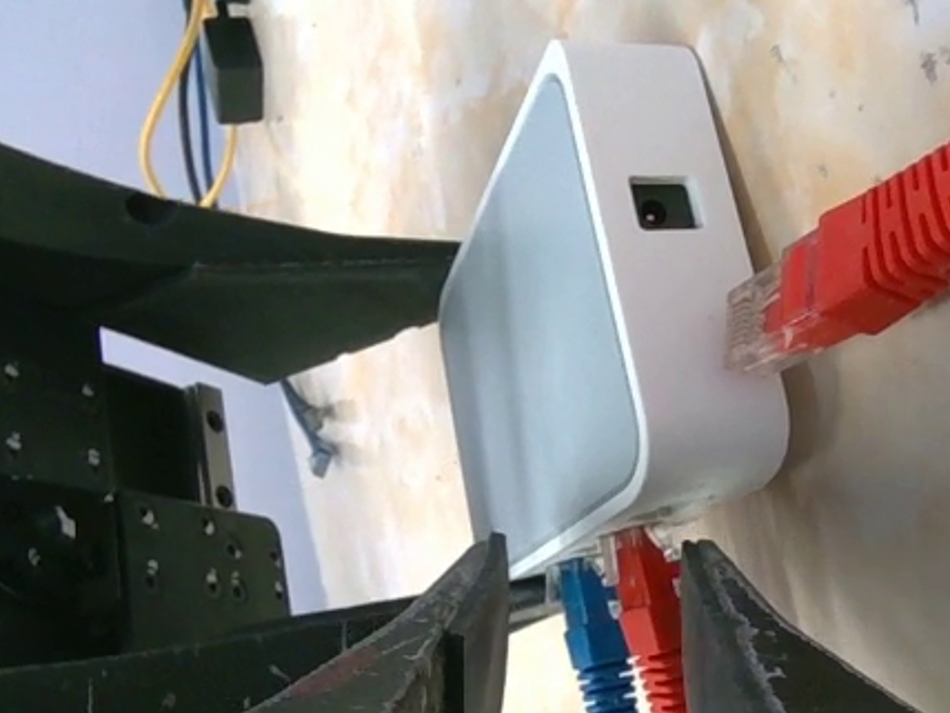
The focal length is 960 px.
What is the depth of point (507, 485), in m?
0.186
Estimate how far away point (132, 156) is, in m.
0.797
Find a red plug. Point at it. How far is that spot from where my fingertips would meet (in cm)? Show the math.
Where the fingertips would meet: pixel (594, 559), depth ≈ 14.9 cm
Red plug: pixel (891, 252), depth ≈ 10.4 cm
Ahead = object depth − fingertip depth = 10.4 − 14.9 = -4.5 cm
Right of the fingertips ≈ 3.3 cm
Down from the fingertips ≈ -3.9 cm
Straight-line distance = √(ahead² + right² + down²) = √((-4.5)² + 3.3² + (-3.9)²) = 6.8 cm
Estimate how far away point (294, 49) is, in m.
0.439
